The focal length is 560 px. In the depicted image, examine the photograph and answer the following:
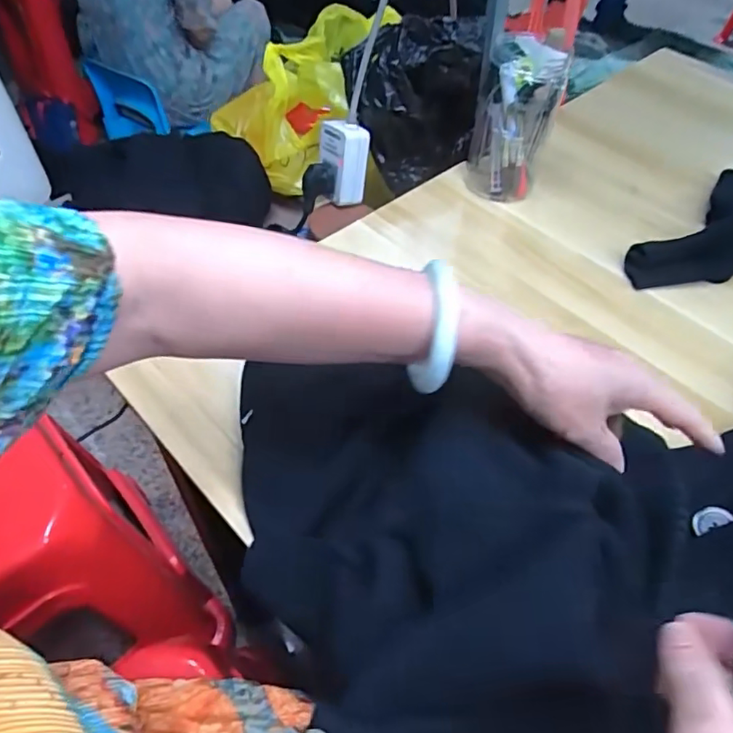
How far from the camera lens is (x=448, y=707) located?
27.7 cm

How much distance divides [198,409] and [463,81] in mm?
498

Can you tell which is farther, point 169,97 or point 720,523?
point 169,97

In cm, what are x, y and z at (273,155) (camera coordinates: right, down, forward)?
(-13.8, -31.5, 83.2)

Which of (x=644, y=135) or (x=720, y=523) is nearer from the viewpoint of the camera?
(x=720, y=523)

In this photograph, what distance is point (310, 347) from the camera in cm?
29.1

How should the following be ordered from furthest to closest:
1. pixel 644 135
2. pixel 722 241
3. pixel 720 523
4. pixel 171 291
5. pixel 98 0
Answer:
pixel 98 0, pixel 644 135, pixel 722 241, pixel 720 523, pixel 171 291

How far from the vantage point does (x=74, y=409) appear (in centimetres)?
126.4

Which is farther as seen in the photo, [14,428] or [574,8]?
[574,8]

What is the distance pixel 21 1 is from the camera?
1.662 m

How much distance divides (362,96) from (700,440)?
513 mm

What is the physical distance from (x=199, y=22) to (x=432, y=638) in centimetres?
153.9

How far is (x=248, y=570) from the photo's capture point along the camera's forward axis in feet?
1.261

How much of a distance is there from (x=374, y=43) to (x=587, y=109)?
32.4cm

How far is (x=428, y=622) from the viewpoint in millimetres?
286

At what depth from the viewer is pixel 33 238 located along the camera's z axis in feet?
0.682

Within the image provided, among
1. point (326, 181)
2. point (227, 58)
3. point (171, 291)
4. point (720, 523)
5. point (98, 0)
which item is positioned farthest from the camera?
point (227, 58)

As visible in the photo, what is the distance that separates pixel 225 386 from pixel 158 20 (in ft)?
4.462

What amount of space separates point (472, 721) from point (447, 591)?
0.198 ft

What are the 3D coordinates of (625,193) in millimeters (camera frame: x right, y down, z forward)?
(308, -205, 664)

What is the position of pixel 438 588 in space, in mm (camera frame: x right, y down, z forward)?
(38, 115, 290)

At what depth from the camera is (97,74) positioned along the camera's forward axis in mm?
1488

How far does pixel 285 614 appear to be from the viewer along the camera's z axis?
1.196ft
